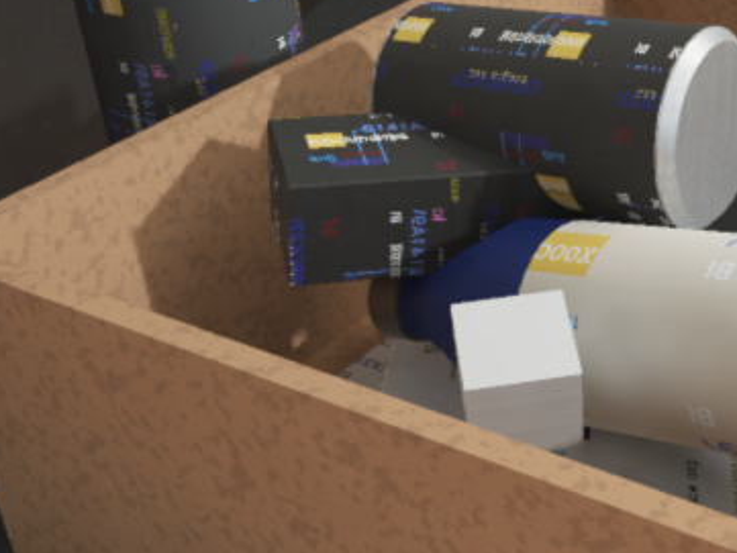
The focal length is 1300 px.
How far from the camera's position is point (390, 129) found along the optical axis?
44.7 centimetres

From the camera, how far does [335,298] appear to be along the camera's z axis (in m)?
0.543

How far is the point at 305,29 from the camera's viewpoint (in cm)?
89.9

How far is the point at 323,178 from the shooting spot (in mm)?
418

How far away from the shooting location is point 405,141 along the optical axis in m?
0.440

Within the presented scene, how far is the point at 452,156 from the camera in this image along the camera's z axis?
0.433 metres

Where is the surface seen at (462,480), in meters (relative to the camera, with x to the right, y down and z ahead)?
(0.020, 0.045, 0.285)

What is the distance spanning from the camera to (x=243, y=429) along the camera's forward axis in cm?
33.1

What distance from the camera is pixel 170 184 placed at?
0.458 metres

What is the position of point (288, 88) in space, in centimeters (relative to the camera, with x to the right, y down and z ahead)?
(-2.8, -6.9, 49.2)

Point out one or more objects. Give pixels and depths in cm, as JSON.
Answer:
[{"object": "can", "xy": [582, 103], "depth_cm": 40.7}, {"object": "cube", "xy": [521, 368], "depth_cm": 34.3}, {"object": "bottle", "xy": [729, 337], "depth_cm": 34.4}]
